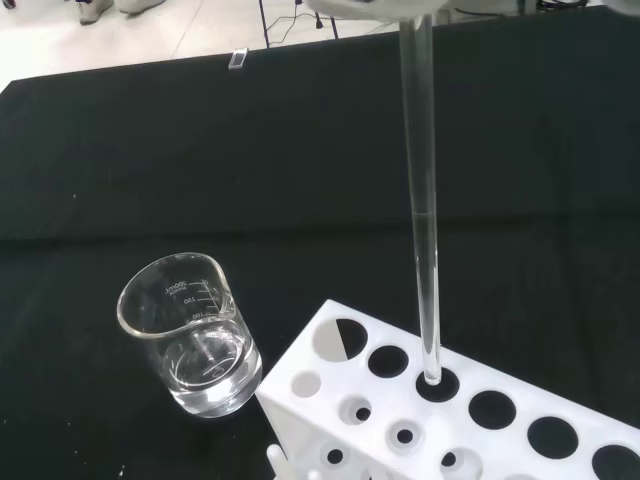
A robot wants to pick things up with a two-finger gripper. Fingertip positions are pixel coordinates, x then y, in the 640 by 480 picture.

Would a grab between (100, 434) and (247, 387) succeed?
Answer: No

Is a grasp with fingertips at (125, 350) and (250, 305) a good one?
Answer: Yes

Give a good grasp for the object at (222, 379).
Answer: [[120, 358], [247, 287]]

